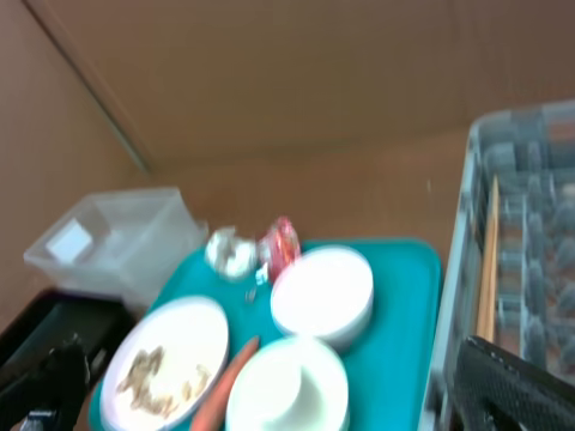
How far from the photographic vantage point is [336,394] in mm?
340

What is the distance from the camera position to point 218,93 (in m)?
0.80

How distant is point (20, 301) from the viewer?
0.81 m

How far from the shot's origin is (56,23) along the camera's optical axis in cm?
86.5

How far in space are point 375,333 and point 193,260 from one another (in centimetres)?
34.6

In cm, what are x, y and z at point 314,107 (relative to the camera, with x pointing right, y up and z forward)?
(5.0, 20.3, 72.9)

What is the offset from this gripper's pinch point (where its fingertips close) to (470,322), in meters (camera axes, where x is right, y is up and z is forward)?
(0.163, -0.059, 0.249)

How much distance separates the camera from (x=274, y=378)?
33.3 centimetres

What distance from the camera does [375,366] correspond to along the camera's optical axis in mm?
397

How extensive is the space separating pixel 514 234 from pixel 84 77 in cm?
99.6

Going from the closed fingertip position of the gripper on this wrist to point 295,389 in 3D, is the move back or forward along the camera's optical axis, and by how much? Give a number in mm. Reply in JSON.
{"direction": "forward", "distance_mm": 224}

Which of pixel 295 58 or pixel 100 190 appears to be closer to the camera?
pixel 295 58

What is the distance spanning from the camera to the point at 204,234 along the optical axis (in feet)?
2.34

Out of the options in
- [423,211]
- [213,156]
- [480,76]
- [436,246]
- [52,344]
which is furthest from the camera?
[213,156]

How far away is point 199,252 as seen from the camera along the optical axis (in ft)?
2.15

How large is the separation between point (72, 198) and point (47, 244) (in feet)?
0.85

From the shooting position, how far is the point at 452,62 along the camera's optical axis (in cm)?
57.9

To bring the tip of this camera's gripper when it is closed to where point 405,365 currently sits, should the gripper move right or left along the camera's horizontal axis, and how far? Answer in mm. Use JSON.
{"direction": "right", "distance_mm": 120}

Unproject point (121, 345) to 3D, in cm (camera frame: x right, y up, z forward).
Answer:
(-23.5, -18.4, 53.8)

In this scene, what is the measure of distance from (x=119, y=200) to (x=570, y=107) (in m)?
0.72

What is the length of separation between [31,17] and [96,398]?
89.1cm

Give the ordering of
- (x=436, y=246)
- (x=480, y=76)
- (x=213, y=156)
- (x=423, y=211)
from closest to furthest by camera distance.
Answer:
1. (x=436, y=246)
2. (x=423, y=211)
3. (x=480, y=76)
4. (x=213, y=156)

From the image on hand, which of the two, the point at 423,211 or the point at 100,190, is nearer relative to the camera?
the point at 423,211

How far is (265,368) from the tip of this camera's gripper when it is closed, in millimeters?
269

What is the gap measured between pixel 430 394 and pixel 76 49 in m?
1.02

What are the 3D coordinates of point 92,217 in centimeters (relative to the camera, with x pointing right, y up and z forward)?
(-42.2, -0.4, 82.1)

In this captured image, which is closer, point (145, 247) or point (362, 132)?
point (145, 247)
